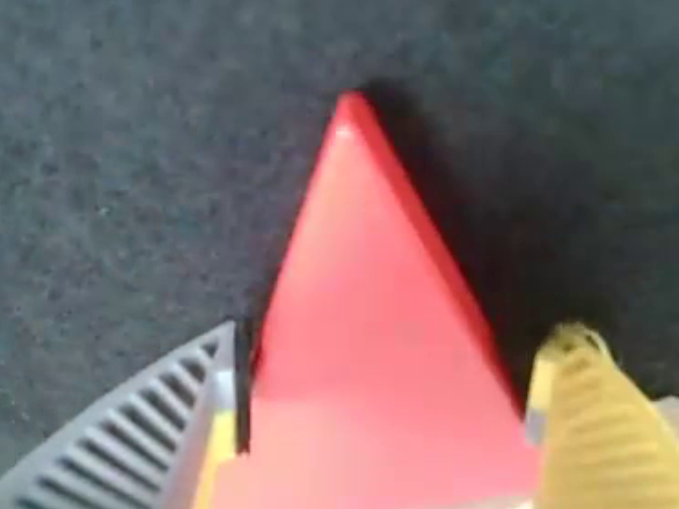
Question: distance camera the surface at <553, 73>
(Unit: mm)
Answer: Somewhere near 91 millimetres.

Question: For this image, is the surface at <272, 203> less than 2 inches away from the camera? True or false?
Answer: False.

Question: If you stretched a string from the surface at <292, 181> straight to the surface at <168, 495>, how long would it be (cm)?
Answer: About 4.0 centimetres apart.

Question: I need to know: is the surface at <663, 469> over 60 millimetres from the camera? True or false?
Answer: True.

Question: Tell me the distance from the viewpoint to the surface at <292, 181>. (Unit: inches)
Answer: I'd say 4.1 inches.

